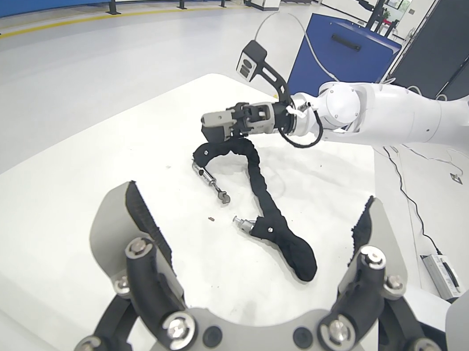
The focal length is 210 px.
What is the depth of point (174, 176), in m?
0.379
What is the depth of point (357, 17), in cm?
488.8
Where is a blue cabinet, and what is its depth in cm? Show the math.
Position in the image: (343, 52)
Edges: (299, 49), (380, 78)
Size in the image = sqrt((380 - 299)^2 + (78 - 49)^2) = 86 px
Physical size ≈ 41.2 cm
Distance from the camera = focal length * physical size / size in the image = 210 * 41.2 / 86 = 100.6 cm
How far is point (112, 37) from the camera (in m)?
2.084
